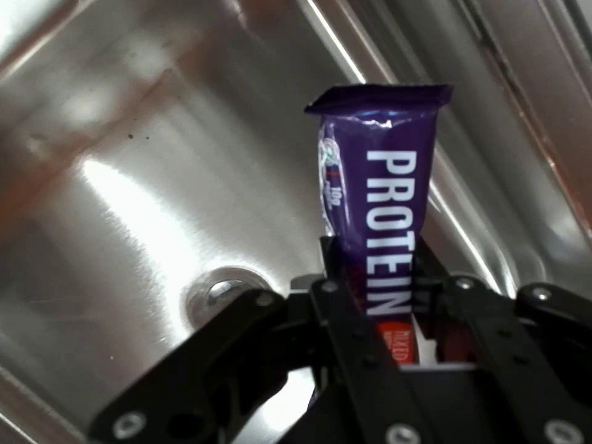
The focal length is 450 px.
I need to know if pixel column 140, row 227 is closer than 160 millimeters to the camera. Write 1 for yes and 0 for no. 0
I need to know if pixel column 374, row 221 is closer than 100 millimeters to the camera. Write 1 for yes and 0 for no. 0
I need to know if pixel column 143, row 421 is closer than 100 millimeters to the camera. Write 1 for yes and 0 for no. 1
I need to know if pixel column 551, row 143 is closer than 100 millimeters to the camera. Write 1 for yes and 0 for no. 0
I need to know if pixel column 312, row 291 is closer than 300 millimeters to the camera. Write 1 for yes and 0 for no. 1
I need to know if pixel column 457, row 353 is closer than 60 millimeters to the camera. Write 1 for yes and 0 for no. 0
